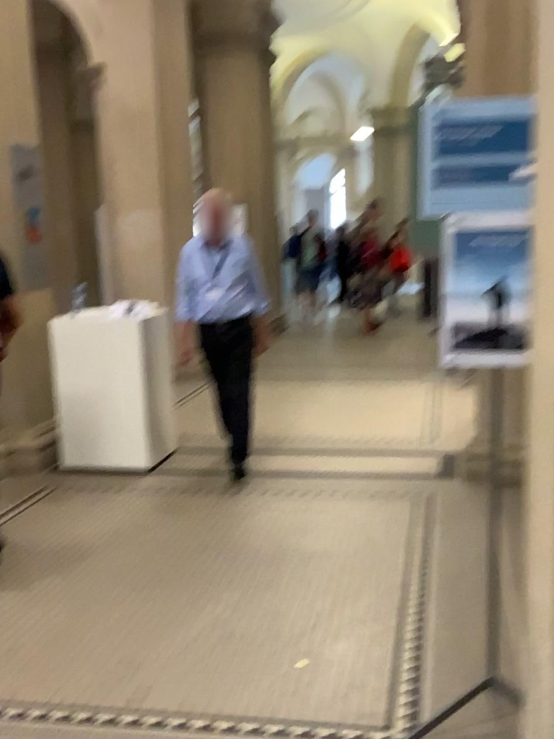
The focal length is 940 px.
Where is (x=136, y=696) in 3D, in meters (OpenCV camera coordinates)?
(-0.46, 1.07, 3.01)

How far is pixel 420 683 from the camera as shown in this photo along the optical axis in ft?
9.93

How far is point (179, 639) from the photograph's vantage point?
345cm

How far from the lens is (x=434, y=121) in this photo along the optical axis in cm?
260

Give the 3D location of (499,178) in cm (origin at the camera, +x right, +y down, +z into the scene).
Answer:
(61, -52, 259)

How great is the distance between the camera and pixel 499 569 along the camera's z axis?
3.96 metres

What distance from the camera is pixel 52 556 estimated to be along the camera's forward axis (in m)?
4.41

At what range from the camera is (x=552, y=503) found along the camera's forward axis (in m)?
1.55

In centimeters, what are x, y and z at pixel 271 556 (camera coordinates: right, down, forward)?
(-2, 87, 433)

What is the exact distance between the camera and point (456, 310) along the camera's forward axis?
265 centimetres

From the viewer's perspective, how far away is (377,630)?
3470 millimetres

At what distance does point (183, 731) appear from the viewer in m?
2.78
